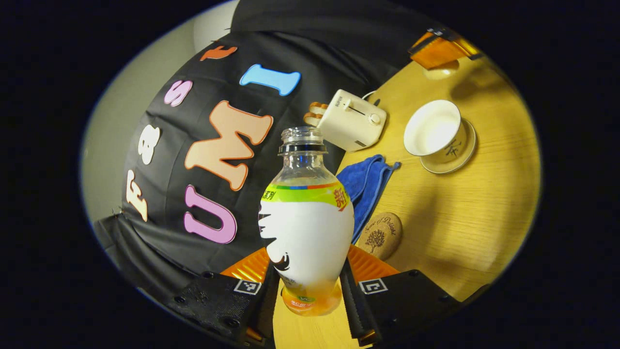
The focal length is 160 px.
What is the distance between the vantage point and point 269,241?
0.079m

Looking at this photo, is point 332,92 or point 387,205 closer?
point 387,205

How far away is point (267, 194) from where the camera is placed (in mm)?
85

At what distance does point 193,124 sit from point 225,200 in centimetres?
44.3

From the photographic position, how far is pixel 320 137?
93mm

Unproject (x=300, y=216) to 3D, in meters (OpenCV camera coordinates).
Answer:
(-0.006, 0.022, 0.073)

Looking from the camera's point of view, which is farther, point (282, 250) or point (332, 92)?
point (332, 92)

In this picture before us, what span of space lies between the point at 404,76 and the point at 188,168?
0.985 m

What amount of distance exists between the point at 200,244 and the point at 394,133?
96.0 centimetres

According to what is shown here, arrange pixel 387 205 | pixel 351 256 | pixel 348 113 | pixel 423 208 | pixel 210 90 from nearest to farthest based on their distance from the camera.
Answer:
pixel 351 256
pixel 423 208
pixel 387 205
pixel 348 113
pixel 210 90

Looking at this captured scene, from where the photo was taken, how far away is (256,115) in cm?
60.2

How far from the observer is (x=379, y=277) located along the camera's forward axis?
2.72 inches

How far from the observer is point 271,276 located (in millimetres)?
76

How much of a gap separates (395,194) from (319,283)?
8.64 inches

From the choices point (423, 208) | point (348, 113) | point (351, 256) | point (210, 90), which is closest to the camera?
point (351, 256)

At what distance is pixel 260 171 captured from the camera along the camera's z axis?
614 mm

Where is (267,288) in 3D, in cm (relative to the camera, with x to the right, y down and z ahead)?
(-2.5, 7.1, 6.4)

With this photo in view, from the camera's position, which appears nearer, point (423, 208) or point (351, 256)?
point (351, 256)

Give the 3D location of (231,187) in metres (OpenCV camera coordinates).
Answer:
(-0.337, 0.049, 0.589)

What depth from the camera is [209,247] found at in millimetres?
578

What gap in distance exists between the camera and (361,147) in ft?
1.463

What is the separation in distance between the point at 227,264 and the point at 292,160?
31.16 inches

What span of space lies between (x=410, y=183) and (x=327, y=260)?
21.2 cm
